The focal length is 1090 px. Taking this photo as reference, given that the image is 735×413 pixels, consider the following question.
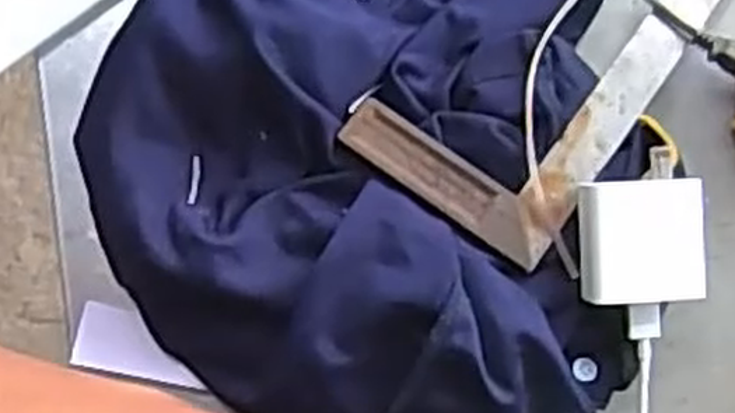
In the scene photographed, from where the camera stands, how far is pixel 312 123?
1.759 ft

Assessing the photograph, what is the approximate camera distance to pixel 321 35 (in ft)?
1.726

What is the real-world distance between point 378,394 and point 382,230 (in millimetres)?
76

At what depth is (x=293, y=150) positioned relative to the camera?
542mm

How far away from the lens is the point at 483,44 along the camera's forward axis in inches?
21.13

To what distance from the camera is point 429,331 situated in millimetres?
495

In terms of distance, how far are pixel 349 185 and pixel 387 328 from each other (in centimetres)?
7.4

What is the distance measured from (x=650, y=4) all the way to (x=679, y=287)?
0.153 m

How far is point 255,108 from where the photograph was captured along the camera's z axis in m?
0.540

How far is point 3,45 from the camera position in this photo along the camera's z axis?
59.9cm

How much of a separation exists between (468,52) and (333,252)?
0.391ft

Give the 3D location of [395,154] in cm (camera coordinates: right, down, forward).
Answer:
(1.4, -2.5, 52.8)

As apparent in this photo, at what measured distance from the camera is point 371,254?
0.512 meters

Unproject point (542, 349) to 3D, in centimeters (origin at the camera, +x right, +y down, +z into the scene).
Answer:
(8.1, 6.6, 49.9)

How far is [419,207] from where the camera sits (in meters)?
0.519

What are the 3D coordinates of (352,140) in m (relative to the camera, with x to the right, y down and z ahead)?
(-0.007, -0.032, 0.529)

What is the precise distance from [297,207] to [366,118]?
0.054 metres

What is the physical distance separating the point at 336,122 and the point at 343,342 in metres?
0.105
